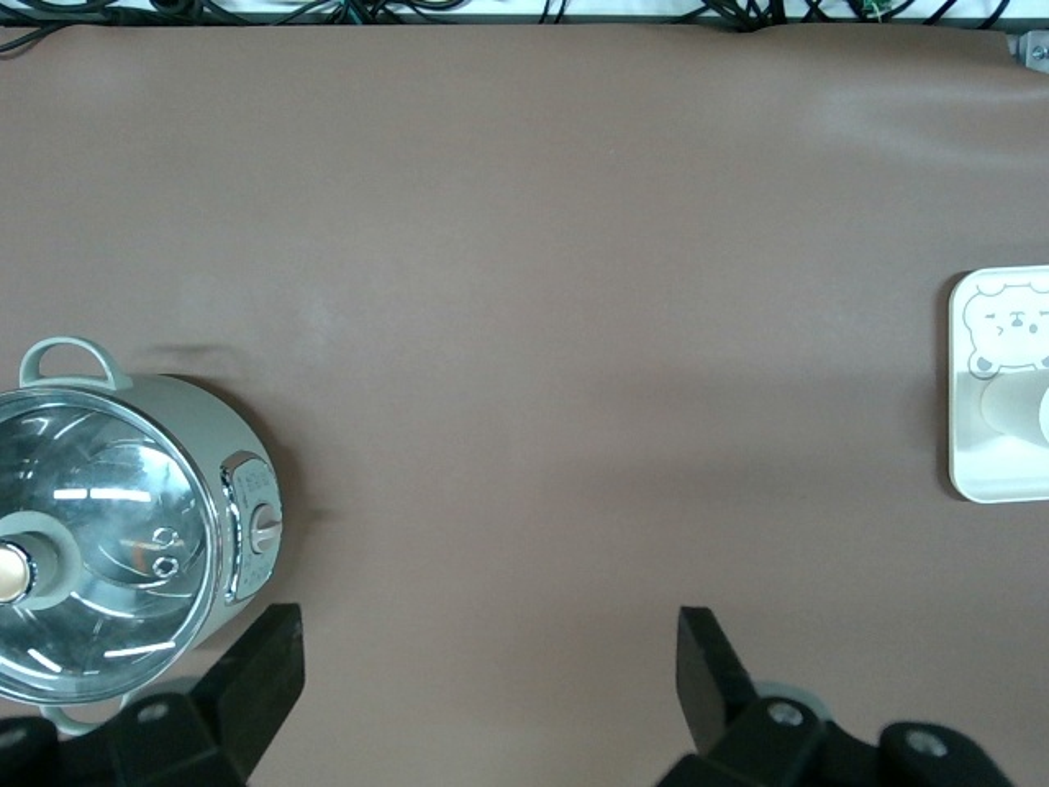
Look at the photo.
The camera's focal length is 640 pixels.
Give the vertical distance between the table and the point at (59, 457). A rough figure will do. Its height is 8cm.
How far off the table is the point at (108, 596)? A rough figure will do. It's 8cm up.
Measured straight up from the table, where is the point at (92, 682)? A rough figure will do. Its height is 12cm.
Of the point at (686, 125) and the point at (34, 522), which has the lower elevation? It's the point at (686, 125).
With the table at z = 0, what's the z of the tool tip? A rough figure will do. The drop is 44cm.
